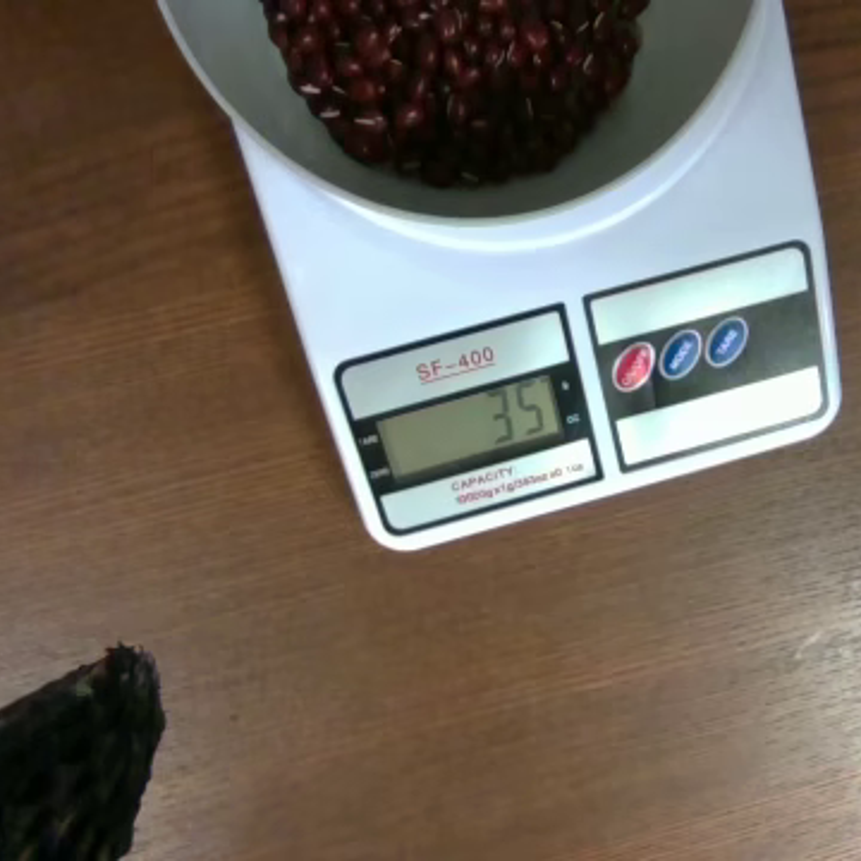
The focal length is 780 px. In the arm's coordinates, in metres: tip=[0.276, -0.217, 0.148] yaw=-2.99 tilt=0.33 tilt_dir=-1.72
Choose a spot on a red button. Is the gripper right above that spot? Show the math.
Red button: at (634, 367)
Spot straight below the gripper: (487, 478)
Offset right in the image ≈ 0.044 m
Offset up in the image ≈ 0.034 m
Image right, in the arm's axes = (cos(yaw), sin(yaw)) = (cos(-2.99), sin(-2.99)) = (-0.989, -0.151)
Image up, in the arm's axes = (-sin(yaw), cos(yaw)) = (0.151, -0.989)
Move = offset right * image right + offset up * image up = 0.044 * (-0.989, -0.151) + 0.034 * (0.151, -0.989) = (-0.038, -0.040) m
Goal = tip + move = (0.276, -0.217) + (-0.038, -0.040) = (0.238, -0.257) m
Distance to move = sqrt((-0.038)^2 + (-0.040)^2) = 0.055 m
Lined up (within 0.02 m)? 0.055 >= 0.02, so no
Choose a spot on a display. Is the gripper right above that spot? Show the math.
Display: at (496, 419)
Spot straight below the gripper: (487, 478)
Offset right in the image ≈ 0.003 m
Offset up in the image ≈ 0.018 m
Image right, in the arm's axes = (cos(yaw), sin(yaw)) = (cos(-2.99), sin(-2.99)) = (-0.989, -0.151)
Image up, in the arm's axes = (-sin(yaw), cos(yaw)) = (0.151, -0.989)
Move = offset right * image right + offset up * image up = 0.003 * (-0.989, -0.151) + 0.018 * (0.151, -0.989) = (0.000, -0.018) m
Goal = tip + move = (0.276, -0.217) + (0.000, -0.018) = (0.276, -0.235) m
Distance to move = sqrt(0.000^2 + (-0.018)^2) = 0.018 m
Lined up (within 0.02 m)? 0.018 < 0.02, so yes
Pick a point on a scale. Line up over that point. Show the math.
Scale: at (570, 355)
Spot straight below the gripper: (487, 478)
Offset right in the image ≈ 0.024 m
Offset up in the image ≈ 0.037 m
Image right, in the arm's axes = (cos(yaw), sin(yaw)) = (cos(-2.99), sin(-2.99)) = (-0.989, -0.151)
Image up, in the arm's axes = (-sin(yaw), cos(yaw)) = (0.151, -0.989)
Move = offset right * image right + offset up * image up = 0.024 * (-0.989, -0.151) + 0.037 * (0.151, -0.989) = (-0.018, -0.040) m
Goal = tip + move = (0.276, -0.217) + (-0.018, -0.040) = (0.258, -0.257) m
Distance to move = sqrt((-0.018)^2 + (-0.040)^2) = 0.044 m
Lined up before moving (within 0.02 m)? 0.044 >= 0.02, so no
